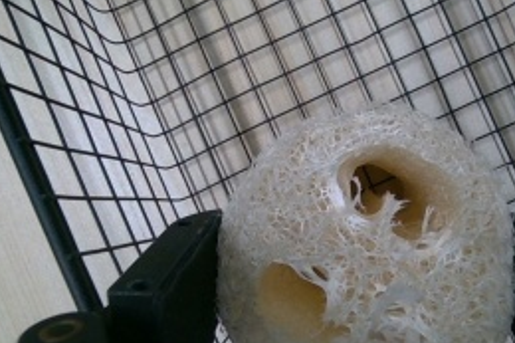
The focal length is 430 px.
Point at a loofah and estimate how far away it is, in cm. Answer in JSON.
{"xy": [367, 292], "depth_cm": 6.9}
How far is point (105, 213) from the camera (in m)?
0.17
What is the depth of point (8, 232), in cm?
16.9
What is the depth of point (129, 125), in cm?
16.6
